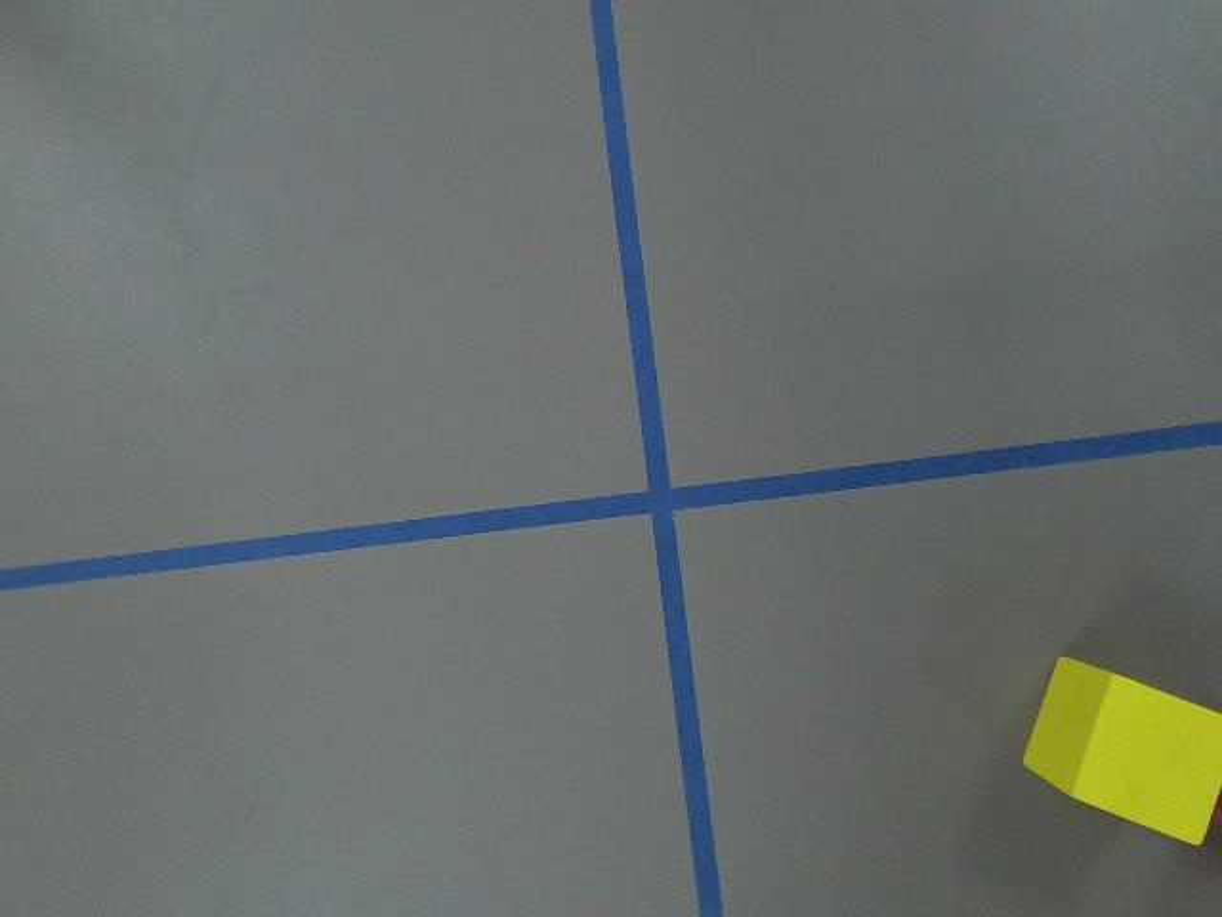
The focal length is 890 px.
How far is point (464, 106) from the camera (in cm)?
42.2
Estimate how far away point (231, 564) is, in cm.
41.7
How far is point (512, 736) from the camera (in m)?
0.400
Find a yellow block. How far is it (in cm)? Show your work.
Position in the image: (1127, 749)
Edges: (1107, 811), (1154, 688)
Apparent size = sqrt((1154 - 1107)^2 + (811 - 688)^2) = 132 px
Real size ≈ 4.9 cm
Distance from the camera = focal length * real size / apparent size = 890 * 4.9 / 132 = 33.0 cm
